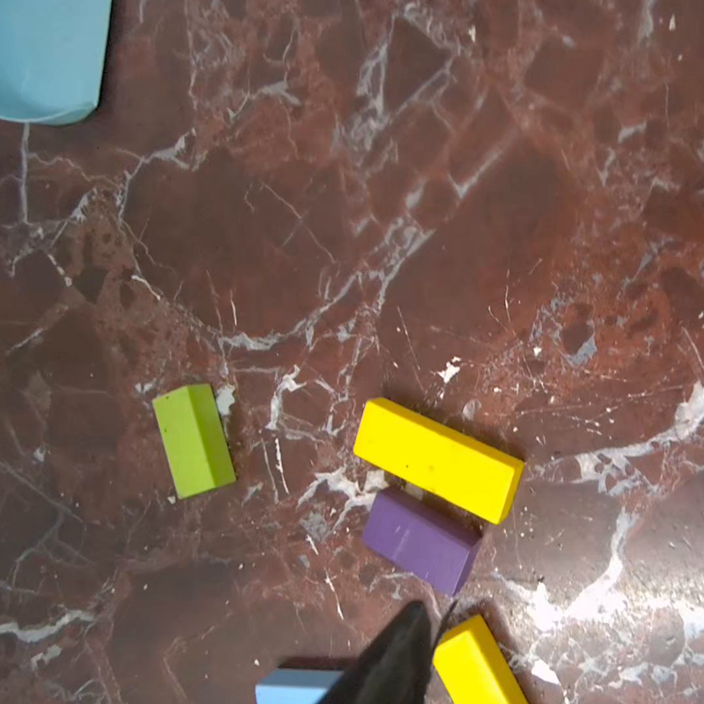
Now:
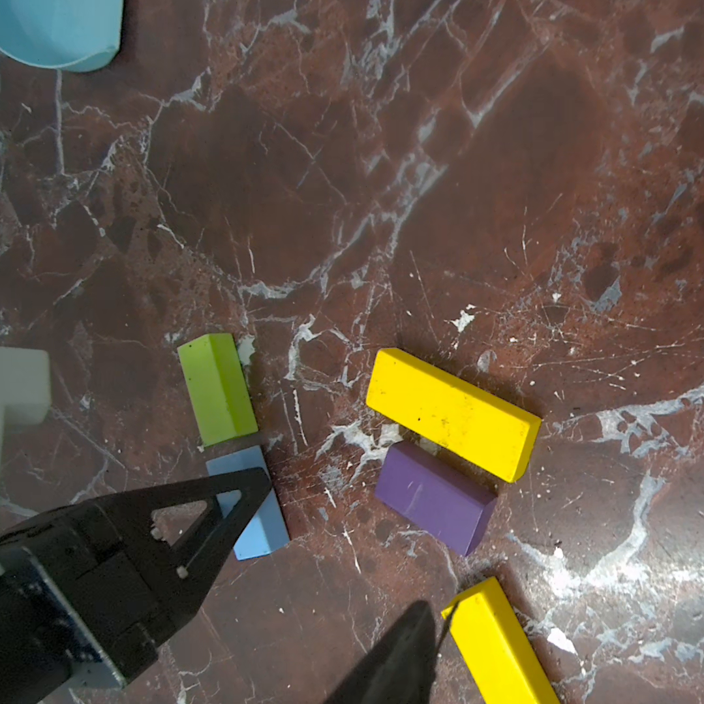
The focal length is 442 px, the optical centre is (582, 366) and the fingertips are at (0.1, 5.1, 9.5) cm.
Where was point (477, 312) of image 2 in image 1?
[463, 364]
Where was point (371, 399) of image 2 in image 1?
[358, 447]
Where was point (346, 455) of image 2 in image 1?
[330, 501]
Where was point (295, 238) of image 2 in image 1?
[280, 292]
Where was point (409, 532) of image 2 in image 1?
[394, 575]
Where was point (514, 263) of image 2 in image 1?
[497, 320]
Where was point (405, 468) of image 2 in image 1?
[392, 513]
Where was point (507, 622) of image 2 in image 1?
[492, 656]
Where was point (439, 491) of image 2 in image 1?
[425, 534]
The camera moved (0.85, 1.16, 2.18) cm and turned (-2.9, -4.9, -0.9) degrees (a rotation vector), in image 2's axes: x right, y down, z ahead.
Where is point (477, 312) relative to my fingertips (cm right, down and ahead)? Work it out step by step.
Match in image 1: (463, 364)
Lens distortion: small, but non-square pixels can throw off triangulation
Depth by eye ≈ 22.4 cm
Right of the camera = (x - centre x) * depth / focal length = (477 - 582) * 22.4 / 442 = -5.3 cm
Down from the camera = (y - centre y) * depth / focal length = (312 - 366) * 22.4 / 442 = -2.7 cm
From the fingertips = (right, down, depth) - fingertips = (-5.3, -2.7, 22.4) - (0.1, 5.1, 9.5) = (-5.4, -7.8, 12.9) cm
Between the fingers? no
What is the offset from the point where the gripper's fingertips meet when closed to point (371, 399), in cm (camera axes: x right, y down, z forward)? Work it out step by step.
Match in image 1: (358, 447)
Lens distortion: small
With the camera's turn undone = (358, 447) rotated by (2.9, 4.9, 0.9) degrees = (404, 418)
Disparity in x = 404 - 371 = 33 px
Pixels from centre = 404 - 582 = -178 px
Depth = (focal length * move right - pixels from centre * move ahead) / disparity = (442 * 0.85 - (-178) * 2.18) / 33 = (375.7 - (-388.04)) / 33 = 763.74 / 33 = 23.1 cm
Right of the camera = (x - centre x) * depth / focal length = (371 - 582) * 23.1 / 442 = -11.0 cm
Down from the camera = (y - centre y) * depth / focal length = (399 - 366) * 23.1 / 442 = 1.7 cm
From the fingertips = (right, down, depth) - fingertips = (-11.0, 1.7, 23.1) - (0.1, 5.1, 9.5) = (-11.1, -3.4, 13.6) cm
Between the fingers? no
